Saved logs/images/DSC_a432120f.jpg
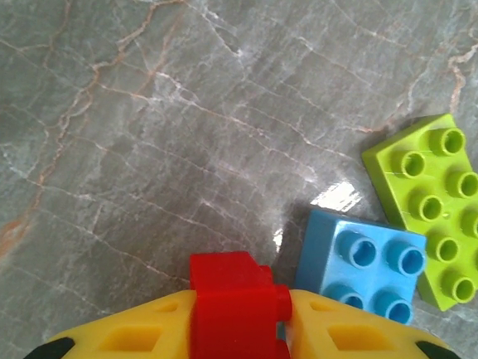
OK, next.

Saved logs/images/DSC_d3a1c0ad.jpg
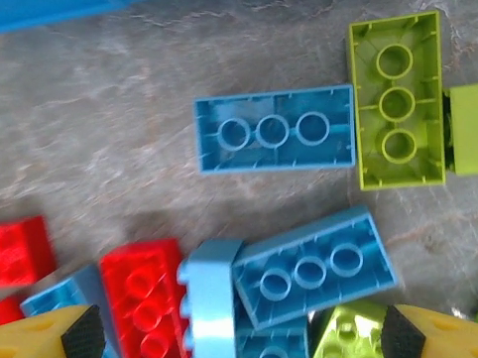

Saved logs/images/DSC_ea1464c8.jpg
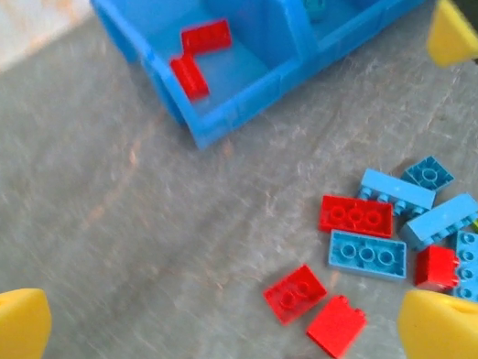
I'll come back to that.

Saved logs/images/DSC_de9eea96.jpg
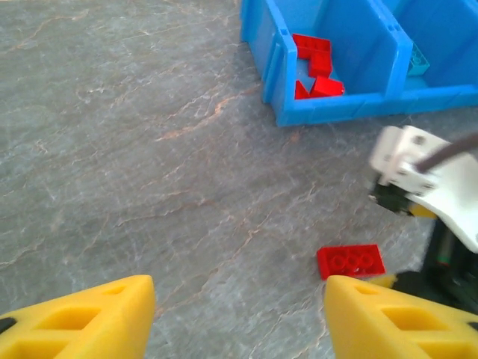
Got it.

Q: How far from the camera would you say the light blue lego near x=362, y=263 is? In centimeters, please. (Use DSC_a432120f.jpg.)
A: 9.2 cm
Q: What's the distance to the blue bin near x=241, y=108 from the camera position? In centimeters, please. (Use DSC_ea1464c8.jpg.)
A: 38.2 cm
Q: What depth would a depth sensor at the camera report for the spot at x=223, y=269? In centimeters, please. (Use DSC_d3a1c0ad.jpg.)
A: 16.1 cm
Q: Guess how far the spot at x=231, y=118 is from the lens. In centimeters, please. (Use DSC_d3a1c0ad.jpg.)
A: 15.8 cm
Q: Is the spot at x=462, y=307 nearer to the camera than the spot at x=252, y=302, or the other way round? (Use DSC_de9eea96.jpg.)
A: the spot at x=462, y=307
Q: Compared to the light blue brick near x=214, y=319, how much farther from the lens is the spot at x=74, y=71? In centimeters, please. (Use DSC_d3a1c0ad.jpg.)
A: 2.6 cm
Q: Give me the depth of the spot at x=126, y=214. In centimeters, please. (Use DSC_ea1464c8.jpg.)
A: 39.2 cm
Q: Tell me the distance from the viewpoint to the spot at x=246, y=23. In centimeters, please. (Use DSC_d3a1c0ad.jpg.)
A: 17.3 cm
